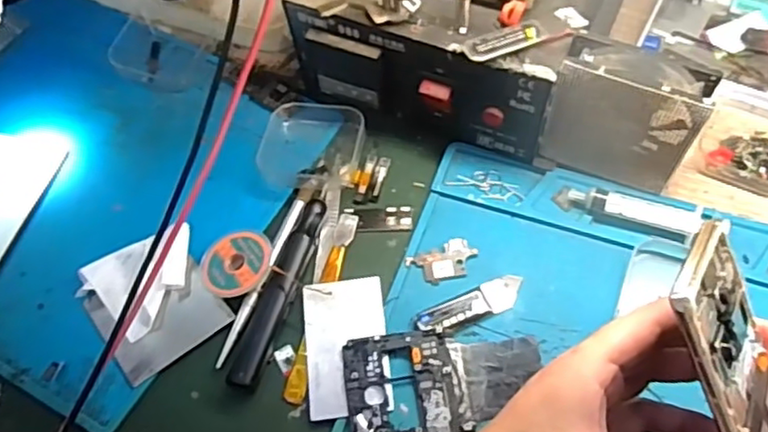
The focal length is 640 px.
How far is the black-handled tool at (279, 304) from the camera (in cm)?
37.5
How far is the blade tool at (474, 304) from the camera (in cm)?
36.9
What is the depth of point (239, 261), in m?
0.37
